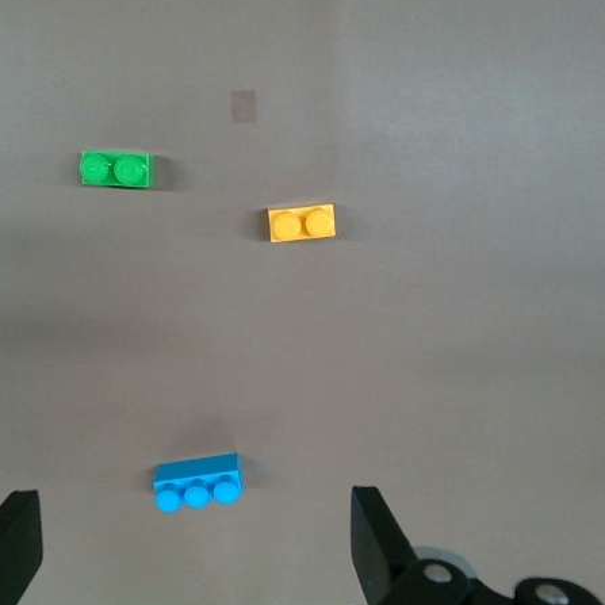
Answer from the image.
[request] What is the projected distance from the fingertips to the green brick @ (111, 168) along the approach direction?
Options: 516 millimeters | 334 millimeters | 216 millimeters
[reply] 334 millimeters
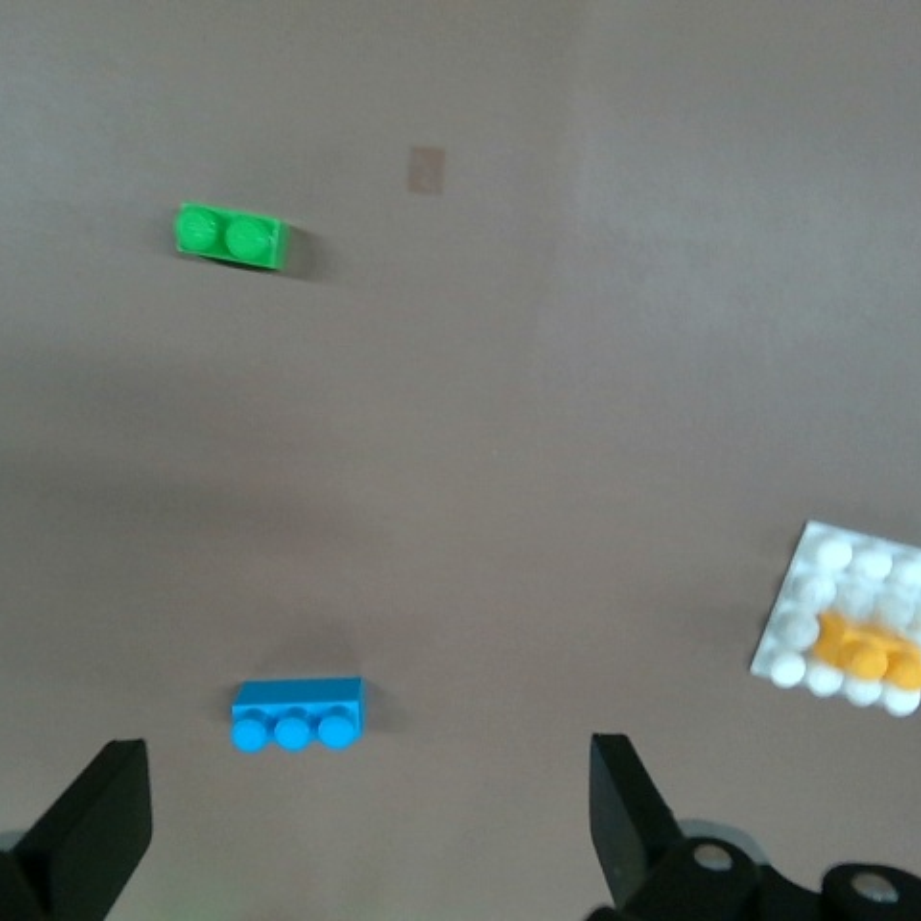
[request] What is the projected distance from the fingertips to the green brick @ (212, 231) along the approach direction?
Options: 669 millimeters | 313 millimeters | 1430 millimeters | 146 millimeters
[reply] 313 millimeters
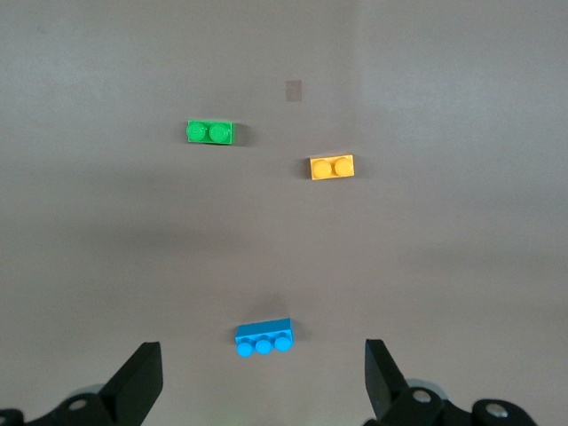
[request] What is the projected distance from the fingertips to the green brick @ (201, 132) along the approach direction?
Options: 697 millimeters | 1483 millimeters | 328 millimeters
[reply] 328 millimeters
